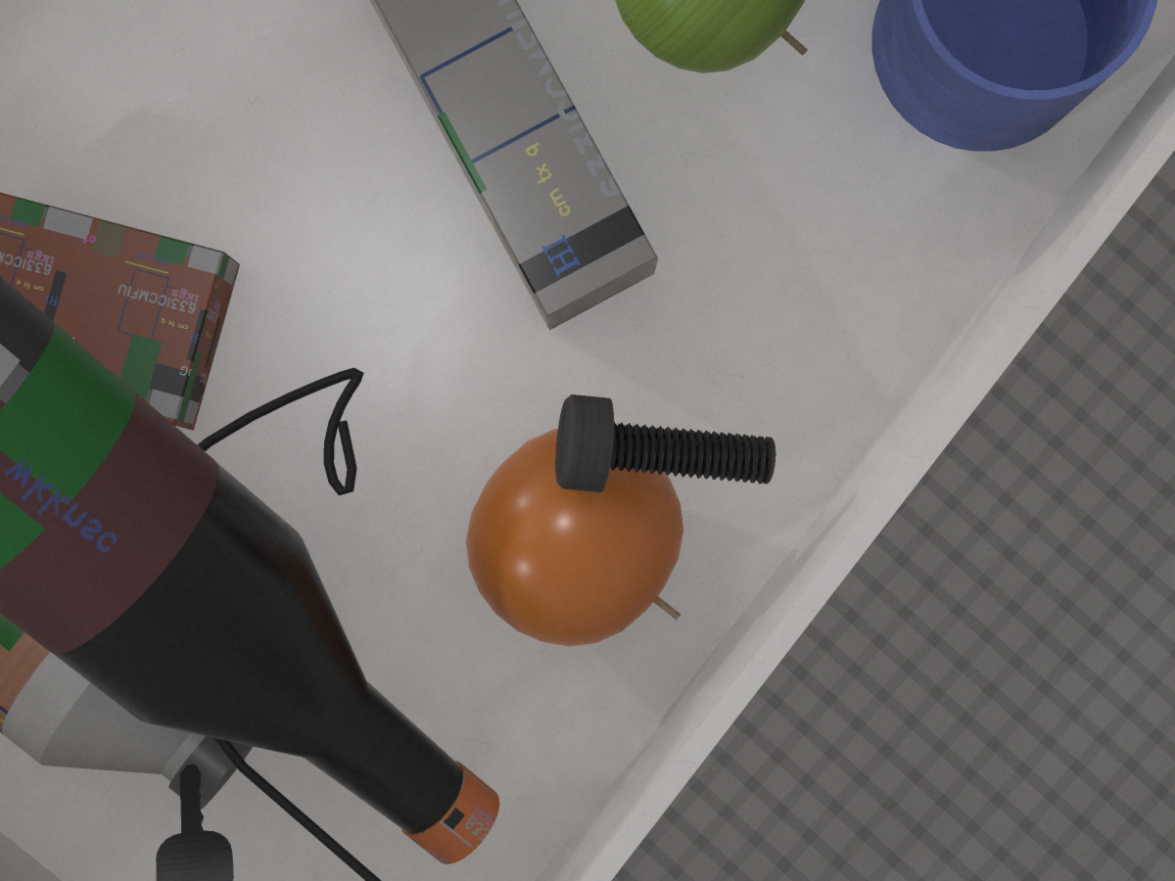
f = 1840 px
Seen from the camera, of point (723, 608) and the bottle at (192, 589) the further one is point (723, 608).
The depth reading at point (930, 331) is 67 cm.
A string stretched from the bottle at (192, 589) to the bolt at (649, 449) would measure 15 cm.
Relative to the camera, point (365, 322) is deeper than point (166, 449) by 13 cm.
